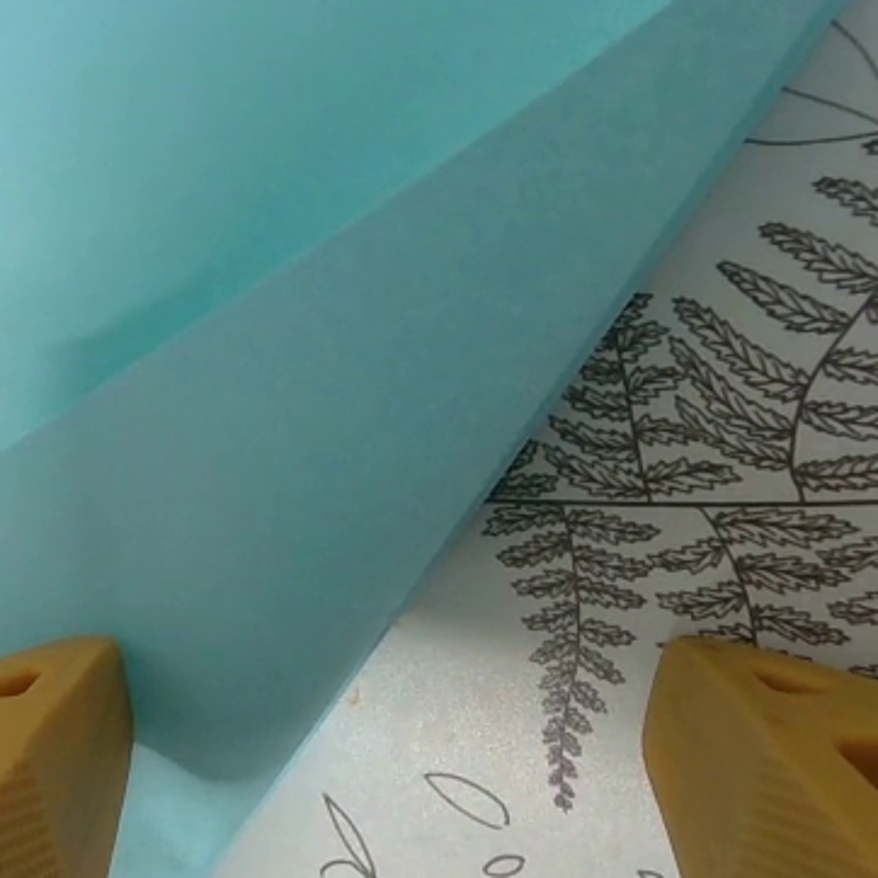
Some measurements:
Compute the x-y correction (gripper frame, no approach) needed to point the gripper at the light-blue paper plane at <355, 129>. To line the gripper up with the light-blue paper plane at <355, 129> in its own frame, it should move 4 mm left and 50 mm up.
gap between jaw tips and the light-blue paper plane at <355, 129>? The distance from the fingertips to the light-blue paper plane at <355, 129> is 54 mm.
